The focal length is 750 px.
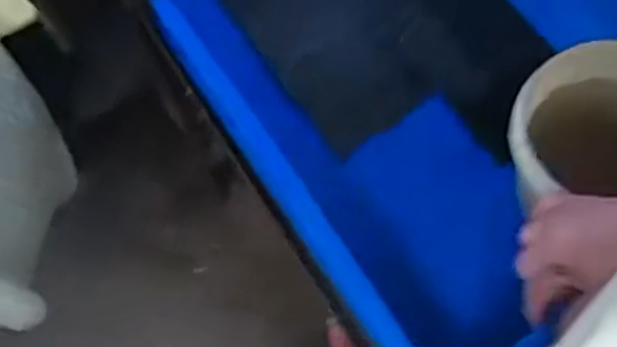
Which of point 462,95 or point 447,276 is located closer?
point 447,276

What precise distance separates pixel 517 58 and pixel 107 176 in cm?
74.9

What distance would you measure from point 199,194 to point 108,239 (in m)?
0.161

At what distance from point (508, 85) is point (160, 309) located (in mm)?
785

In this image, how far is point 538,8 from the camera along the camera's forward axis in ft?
2.485

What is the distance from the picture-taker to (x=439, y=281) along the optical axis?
0.669 m

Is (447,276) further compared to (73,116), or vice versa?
(73,116)

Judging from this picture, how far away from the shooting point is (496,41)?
2.615ft

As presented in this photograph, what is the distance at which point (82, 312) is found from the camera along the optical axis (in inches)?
51.00

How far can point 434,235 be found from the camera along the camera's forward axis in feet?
2.219

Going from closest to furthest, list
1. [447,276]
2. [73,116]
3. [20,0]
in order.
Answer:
1. [447,276]
2. [20,0]
3. [73,116]

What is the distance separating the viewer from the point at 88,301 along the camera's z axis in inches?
51.19

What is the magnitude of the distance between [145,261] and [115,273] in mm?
51

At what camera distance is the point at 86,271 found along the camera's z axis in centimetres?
130.1

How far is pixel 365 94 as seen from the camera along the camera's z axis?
80.0 cm

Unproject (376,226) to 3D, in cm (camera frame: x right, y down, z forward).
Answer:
(6.5, 4.9, 69.8)

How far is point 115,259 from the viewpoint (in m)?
1.314

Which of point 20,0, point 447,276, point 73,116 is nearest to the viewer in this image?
point 447,276

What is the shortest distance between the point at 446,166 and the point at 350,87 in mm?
159

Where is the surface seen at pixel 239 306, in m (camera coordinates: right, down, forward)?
(-0.117, 0.235, 1.374)

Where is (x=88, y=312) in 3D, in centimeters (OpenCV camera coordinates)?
(-35.0, 22.4, 129.9)

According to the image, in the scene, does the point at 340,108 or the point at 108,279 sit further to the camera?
the point at 108,279

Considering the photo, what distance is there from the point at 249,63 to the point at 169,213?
0.606 m
